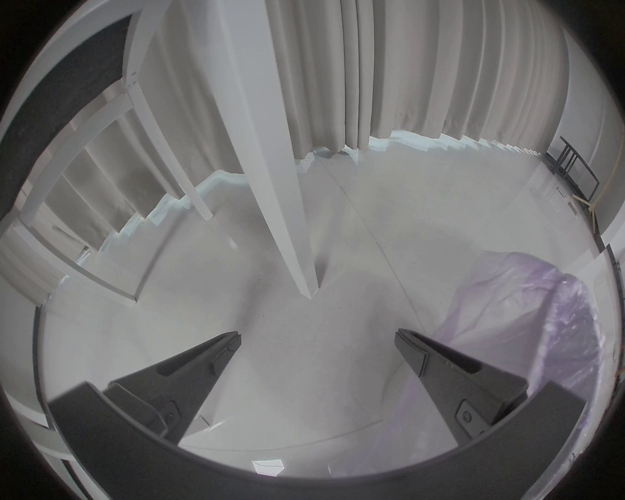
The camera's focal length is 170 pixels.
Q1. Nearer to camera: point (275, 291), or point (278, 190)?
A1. point (278, 190)

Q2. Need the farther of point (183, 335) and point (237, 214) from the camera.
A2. point (237, 214)

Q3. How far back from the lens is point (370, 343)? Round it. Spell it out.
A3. twenty-five centimetres

